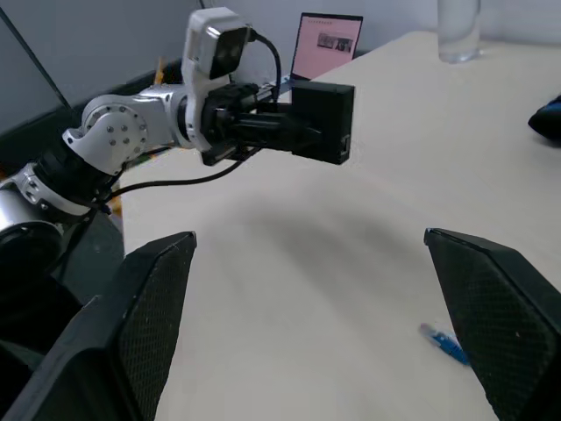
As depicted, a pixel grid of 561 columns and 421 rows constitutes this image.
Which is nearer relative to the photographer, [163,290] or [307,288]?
[163,290]

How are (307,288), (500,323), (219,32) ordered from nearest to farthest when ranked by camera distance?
(500,323), (219,32), (307,288)

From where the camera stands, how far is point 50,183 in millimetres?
295

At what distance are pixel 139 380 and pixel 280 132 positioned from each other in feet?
0.69

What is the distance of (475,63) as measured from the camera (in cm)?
60.8

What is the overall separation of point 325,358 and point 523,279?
0.25 metres

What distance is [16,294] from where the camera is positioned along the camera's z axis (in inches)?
11.98

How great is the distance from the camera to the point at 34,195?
29.5 cm

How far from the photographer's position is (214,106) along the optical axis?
27.5 centimetres

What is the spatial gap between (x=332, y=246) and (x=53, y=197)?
0.27 m

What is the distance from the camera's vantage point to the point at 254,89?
0.30m

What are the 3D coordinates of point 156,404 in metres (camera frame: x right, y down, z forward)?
(-0.024, 0.040, 0.070)

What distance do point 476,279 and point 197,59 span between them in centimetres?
24.5

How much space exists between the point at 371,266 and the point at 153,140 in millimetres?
241

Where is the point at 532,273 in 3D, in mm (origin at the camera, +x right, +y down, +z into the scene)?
(51, 13, 68)

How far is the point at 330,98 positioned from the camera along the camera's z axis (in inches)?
9.24

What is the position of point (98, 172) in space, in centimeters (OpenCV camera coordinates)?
(-15.5, -3.3, 30.2)

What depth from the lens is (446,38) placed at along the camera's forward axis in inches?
24.91

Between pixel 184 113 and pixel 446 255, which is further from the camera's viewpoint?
pixel 184 113

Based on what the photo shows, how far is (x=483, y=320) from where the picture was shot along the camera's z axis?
7.5cm

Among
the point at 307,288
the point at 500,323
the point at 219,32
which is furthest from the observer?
the point at 307,288

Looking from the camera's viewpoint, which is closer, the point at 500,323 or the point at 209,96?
the point at 500,323

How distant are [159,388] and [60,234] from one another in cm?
29.5
